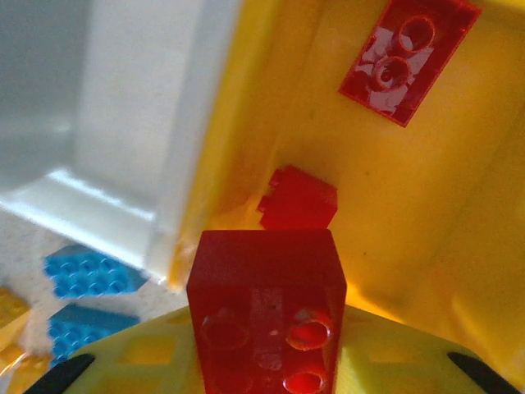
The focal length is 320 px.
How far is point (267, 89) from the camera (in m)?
0.111
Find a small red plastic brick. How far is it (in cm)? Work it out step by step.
Position in the image: (416, 36)
Opposite edges: (373, 29), (441, 69)
Size in pixels = √((441 - 373)² + (69 - 29)²) = 79 px
Actual size ≈ 3.2 cm
Distance = focal length · actual size / size in pixels = 320 · 3.2 / 79 = 13.0 cm
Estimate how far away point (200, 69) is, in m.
0.092
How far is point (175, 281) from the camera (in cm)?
11.5
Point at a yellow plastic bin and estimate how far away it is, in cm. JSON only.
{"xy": [427, 226], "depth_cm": 16.4}
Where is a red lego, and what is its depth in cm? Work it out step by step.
Position in the image: (267, 290)
Opposite edges: (190, 311), (342, 311)
Size in pixels = 342 - 190 = 152 px
Actual size ≈ 3.2 cm
Distance = focal length · actual size / size in pixels = 320 · 3.2 / 152 = 6.7 cm
